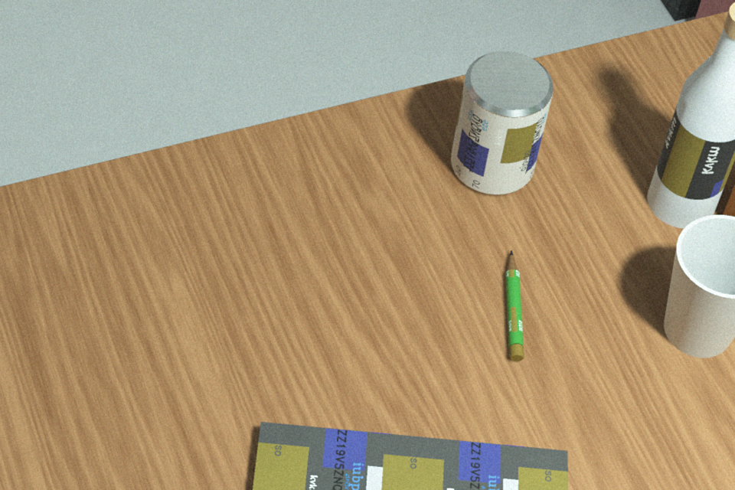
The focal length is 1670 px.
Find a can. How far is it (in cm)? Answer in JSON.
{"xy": [501, 122], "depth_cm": 137.5}
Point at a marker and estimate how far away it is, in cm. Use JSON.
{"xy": [514, 311], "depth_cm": 136.8}
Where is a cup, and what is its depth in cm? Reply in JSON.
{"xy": [695, 305], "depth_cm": 130.6}
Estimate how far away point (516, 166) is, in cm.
142.3
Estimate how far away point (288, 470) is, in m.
1.26
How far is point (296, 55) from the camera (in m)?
2.75
